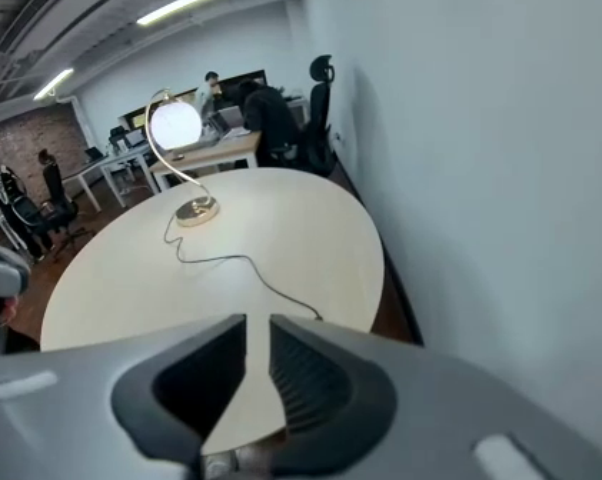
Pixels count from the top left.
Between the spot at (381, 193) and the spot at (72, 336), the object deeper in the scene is the spot at (381, 193).
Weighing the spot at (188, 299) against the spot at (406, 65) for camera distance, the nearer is the spot at (188, 299).
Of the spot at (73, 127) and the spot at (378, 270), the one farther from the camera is the spot at (73, 127).
